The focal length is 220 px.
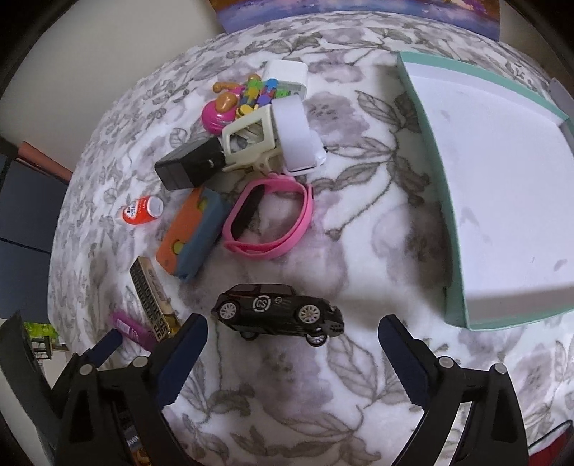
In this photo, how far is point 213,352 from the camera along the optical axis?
142mm

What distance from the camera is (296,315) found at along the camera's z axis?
0.341 ft

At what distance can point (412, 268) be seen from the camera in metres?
0.119

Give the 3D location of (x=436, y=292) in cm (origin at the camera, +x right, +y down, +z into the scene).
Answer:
(8.8, 2.4, 11.2)

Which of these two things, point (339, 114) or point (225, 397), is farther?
point (339, 114)

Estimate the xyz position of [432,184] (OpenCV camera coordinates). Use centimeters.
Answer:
(9.7, -4.7, 12.4)

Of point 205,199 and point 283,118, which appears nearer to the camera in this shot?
point 283,118

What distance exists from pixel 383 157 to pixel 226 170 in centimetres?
11.3

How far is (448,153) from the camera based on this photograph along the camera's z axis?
4.76 inches

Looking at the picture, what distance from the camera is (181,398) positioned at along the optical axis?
14.1cm

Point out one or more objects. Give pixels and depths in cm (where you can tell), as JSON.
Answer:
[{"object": "pink wristband", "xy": [269, 219], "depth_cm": 15.1}, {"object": "black block", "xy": [194, 169], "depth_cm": 13.7}, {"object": "black toy car", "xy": [278, 314], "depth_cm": 10.6}, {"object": "white box", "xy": [287, 75], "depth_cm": 14.6}, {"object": "teal-rimmed white tray", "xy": [502, 186]}]

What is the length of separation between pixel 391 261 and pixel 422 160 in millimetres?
79

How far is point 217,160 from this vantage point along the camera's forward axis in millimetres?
145

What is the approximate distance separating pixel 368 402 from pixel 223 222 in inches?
6.10

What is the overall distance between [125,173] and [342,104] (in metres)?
0.285

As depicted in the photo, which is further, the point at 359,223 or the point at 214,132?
the point at 214,132

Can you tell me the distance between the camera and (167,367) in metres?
0.066

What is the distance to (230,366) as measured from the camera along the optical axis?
13.6cm
